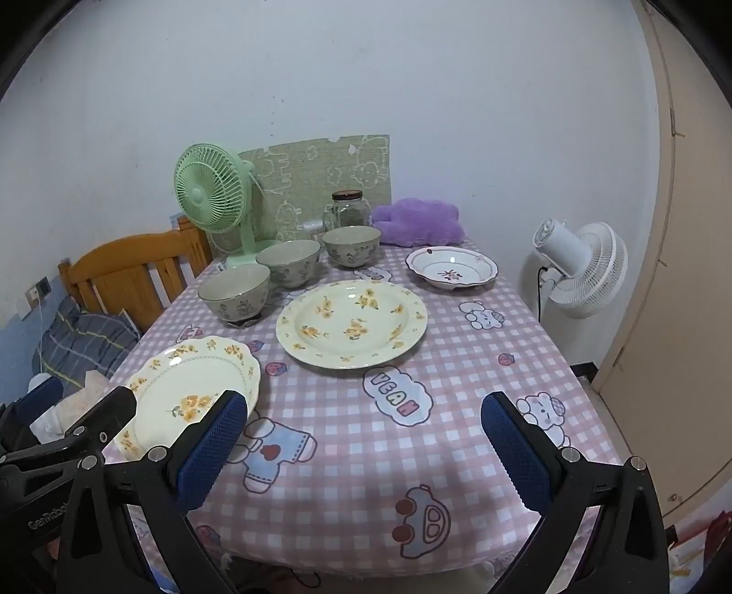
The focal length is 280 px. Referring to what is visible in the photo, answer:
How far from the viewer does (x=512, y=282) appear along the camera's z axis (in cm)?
83.5

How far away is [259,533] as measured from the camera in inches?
6.85

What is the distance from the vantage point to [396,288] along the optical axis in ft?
1.442

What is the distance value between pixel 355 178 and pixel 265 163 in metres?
0.249

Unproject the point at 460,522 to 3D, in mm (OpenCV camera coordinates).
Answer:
(80, 174, 176)

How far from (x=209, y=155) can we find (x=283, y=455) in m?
0.544

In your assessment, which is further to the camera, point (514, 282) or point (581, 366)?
point (581, 366)

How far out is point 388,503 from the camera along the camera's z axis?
0.201 metres

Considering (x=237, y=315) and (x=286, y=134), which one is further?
(x=286, y=134)

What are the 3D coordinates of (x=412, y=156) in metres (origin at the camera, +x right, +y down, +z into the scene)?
(0.125, -0.403, 0.641)

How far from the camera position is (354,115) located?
58.1 cm

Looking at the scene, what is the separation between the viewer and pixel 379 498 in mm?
205

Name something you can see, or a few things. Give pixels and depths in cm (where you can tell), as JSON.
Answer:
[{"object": "round cream floral plate", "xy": [351, 323], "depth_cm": 41.6}, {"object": "dark flower", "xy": [453, 277]}, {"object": "white fan", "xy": [579, 267], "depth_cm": 56.9}]

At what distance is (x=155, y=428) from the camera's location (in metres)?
0.252

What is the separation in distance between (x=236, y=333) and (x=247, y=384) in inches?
5.92

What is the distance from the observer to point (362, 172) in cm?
66.7

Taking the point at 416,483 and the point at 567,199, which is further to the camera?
the point at 567,199

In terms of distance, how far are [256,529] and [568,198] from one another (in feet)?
3.432
